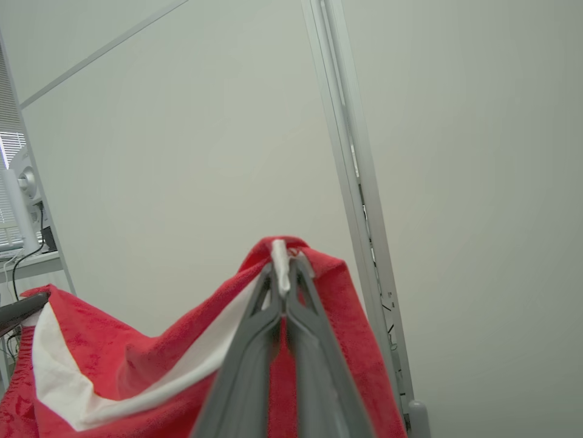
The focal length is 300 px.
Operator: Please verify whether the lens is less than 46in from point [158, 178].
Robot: Yes
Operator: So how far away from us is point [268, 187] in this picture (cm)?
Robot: Depth: 68.1cm.
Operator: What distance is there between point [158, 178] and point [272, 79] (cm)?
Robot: 38.9cm
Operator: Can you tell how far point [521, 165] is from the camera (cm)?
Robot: Depth: 51.8cm.
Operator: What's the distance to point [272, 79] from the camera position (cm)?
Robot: 62.5cm or so.
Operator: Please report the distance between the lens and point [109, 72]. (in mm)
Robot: 760mm from the camera.
